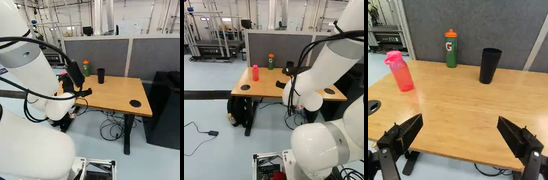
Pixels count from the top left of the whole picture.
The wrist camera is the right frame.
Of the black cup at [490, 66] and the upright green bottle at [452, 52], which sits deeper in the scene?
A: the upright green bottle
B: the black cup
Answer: A
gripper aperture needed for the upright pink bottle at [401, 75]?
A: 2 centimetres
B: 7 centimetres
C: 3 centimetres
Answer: B
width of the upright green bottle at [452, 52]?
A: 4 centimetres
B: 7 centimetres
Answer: B
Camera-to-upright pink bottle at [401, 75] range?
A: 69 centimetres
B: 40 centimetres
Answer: B
